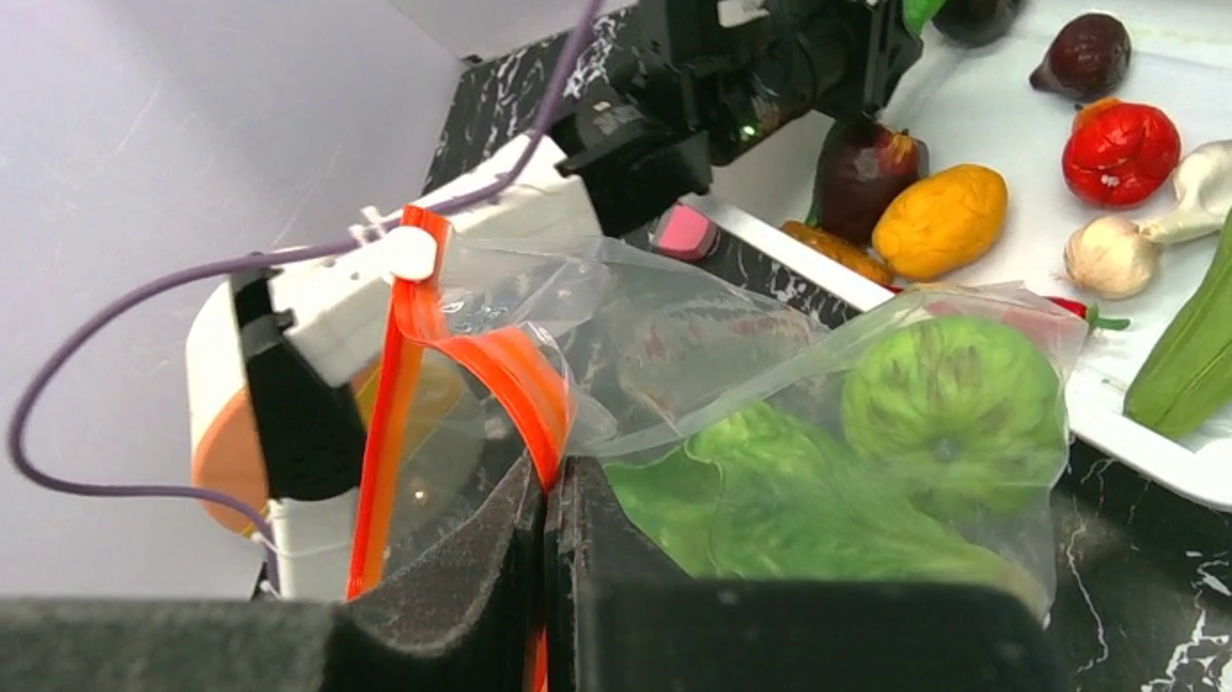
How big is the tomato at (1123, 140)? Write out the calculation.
Real size ≈ 6.1 cm
Edges: (1113, 208), (1130, 102)
Apparent size = sqrt((1130 - 1113)^2 + (208 - 102)^2) = 107 px
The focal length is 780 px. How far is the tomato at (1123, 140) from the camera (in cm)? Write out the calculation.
Distance = focal length * real size / apparent size = 780 * 6.1 / 107 = 44.5 cm
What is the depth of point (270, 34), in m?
0.91
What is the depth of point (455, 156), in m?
1.02
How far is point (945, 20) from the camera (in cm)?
56.3
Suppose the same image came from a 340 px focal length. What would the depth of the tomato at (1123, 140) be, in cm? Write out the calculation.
Distance = focal length * real size / apparent size = 340 * 6.1 / 107 = 19.4 cm
